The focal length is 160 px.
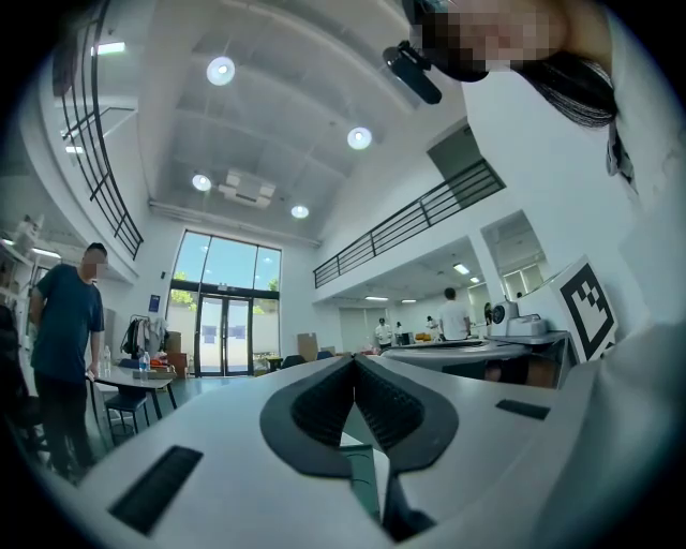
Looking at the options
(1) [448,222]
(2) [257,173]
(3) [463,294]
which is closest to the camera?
(1) [448,222]

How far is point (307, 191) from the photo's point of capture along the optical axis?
4.636m

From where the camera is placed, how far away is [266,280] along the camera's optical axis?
180.17 inches

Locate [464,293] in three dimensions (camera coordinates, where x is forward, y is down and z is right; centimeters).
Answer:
(522.1, 66.5, 428.2)

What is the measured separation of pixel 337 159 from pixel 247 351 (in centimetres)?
568.7

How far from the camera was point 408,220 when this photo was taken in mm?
3305

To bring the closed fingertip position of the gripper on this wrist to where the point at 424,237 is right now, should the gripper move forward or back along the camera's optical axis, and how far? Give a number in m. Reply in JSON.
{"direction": "forward", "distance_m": 2.815}

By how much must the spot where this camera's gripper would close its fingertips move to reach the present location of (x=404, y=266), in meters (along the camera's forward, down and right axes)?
(3.228, -0.241, 1.187)

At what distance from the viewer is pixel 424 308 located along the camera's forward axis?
19.845 feet

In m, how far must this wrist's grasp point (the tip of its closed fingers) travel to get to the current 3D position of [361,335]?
6.060

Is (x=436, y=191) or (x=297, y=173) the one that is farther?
(x=297, y=173)

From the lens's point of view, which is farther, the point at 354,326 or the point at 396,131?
the point at 354,326

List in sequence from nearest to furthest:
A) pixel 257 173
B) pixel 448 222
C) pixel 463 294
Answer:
pixel 448 222, pixel 257 173, pixel 463 294

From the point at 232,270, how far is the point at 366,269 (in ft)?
12.193

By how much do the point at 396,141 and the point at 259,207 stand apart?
14.232 feet

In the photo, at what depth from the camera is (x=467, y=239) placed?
8.037ft

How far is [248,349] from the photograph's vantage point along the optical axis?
3693 mm

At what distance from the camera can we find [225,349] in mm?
3353

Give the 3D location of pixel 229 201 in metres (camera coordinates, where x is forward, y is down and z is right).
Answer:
(4.083, -2.287, -3.641)

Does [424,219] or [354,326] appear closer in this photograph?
[424,219]

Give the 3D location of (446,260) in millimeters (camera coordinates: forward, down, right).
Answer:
(3280, -339, 2177)

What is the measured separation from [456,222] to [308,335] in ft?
14.887

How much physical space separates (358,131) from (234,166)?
3305 mm

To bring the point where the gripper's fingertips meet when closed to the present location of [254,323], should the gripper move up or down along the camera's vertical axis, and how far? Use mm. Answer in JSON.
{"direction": "down", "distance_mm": 1274}

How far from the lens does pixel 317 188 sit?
458.1 centimetres

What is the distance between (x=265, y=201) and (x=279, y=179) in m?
0.740

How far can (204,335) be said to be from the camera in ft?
10.272
